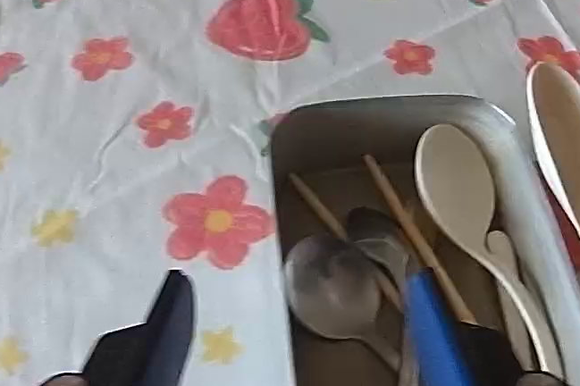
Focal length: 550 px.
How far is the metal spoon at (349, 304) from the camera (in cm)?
25.0
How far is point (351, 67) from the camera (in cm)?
35.5
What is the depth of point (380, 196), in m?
0.290
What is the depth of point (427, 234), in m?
0.269
